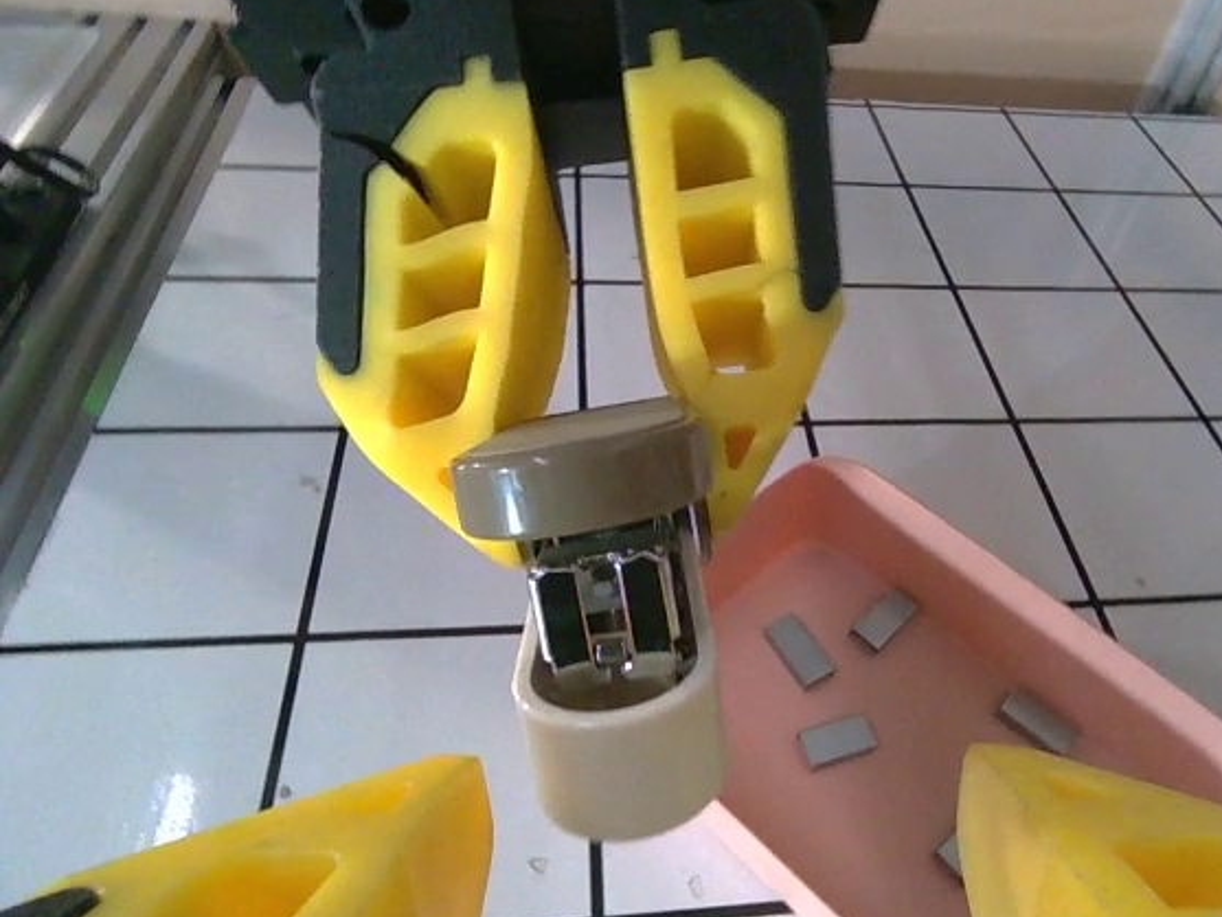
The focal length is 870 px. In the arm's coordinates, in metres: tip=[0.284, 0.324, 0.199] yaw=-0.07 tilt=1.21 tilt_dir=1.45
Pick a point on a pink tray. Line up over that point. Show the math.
Pink tray: at (841, 839)
Spot straight below the gripper: (720, 796)
Gap right in the picture: about 0.066 m
Gap up in the picture: about 0.063 m (measured parallel to the ground, though from here the point appears below the landing spot)
Picture right, in the arm's axes = (cos(yaw), sin(yaw)) = (cos(-0.07), sin(-0.07)) = (0.998, -0.070)
Picture up, in the arm's axes = (-sin(yaw), cos(yaw)) = (0.070, 0.998)
Move = gap right * picture right + gap up * picture up = 0.066 * (0.998, -0.070) + 0.063 * (0.070, 0.998) = (0.070, 0.058) m
Target = tip + move = (0.284, 0.324) + (0.070, 0.058) = (0.354, 0.382) m
Length of the move = sqrt(0.070^2 + 0.058^2) = 0.091 m
Lined up already (within 0.02 m)? 0.091 >= 0.02, so no
